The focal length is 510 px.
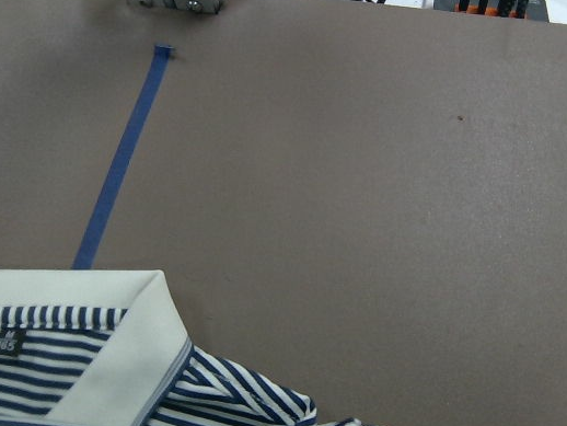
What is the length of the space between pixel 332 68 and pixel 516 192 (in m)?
0.128

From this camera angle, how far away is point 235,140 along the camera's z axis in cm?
29.1

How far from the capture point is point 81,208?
0.931ft

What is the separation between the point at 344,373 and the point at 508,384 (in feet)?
0.249

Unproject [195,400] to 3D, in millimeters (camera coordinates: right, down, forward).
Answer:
(-40, 86, 238)

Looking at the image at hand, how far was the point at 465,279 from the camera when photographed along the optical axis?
251mm

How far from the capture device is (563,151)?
27.1 centimetres

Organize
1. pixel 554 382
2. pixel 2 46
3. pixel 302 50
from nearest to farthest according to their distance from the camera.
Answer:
pixel 554 382 → pixel 302 50 → pixel 2 46

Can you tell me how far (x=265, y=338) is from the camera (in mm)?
249

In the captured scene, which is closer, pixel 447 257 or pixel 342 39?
pixel 447 257

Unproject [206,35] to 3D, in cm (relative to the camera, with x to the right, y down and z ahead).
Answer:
(-4.9, -11.2, 32.1)

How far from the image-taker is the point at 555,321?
0.240 metres

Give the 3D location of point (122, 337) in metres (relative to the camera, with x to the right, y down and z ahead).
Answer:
(-0.077, 0.060, 0.248)

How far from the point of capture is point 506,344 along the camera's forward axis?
0.238 metres

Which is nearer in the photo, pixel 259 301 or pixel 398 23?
pixel 259 301

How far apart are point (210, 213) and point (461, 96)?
0.159m

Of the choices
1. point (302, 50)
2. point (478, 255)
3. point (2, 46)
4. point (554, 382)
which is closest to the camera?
point (554, 382)

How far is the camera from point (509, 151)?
0.274 m

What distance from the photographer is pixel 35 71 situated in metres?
0.321

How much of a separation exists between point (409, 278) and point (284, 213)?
0.074 m

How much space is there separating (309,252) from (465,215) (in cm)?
8.5

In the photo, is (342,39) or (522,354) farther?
(342,39)

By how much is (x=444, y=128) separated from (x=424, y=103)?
2.0cm
